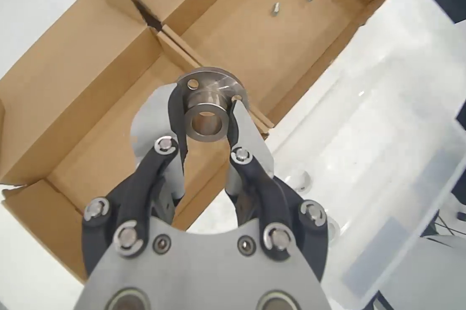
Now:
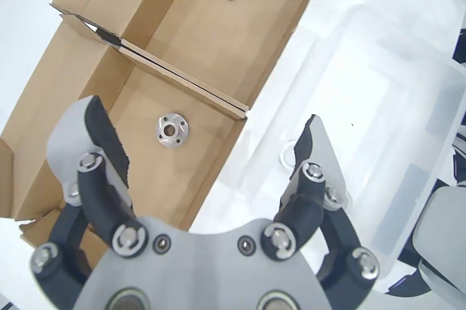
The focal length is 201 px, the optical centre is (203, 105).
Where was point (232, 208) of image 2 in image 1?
[226, 218]
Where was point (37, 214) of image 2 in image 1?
[24, 181]
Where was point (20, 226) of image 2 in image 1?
[3, 190]
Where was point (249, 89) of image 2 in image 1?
[270, 106]
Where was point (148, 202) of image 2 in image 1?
hidden
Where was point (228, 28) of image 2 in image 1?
[264, 42]
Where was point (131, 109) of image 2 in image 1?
[148, 96]
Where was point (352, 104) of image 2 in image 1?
[359, 144]
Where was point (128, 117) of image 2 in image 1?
[143, 104]
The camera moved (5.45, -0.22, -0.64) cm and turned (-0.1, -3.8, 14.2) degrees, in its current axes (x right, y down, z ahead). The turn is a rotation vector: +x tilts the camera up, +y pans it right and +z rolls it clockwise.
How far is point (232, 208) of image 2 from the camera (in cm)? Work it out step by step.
In image 1: (226, 218)
Lens distortion: small
Without the rotation = (226, 218) rotated by (0.1, 3.8, -14.2) degrees = (267, 208)
Parallax in x = 267 - 232 = 35 px
Pixels from centre = 267 - 203 = 64 px
Depth = (focal length × move right - pixels from centre × move ahead) / parallax = (201 × 5.45 - 64 × (-0.64)) / 35 = (1095.45 - (-40.96)) / 35 = 1136.41 / 35 = 32.5 cm
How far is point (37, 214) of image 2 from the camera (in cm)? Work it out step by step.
In image 1: (24, 181)
Lens distortion: too large to triangulate
Estimated depth ≈ 31.0 cm
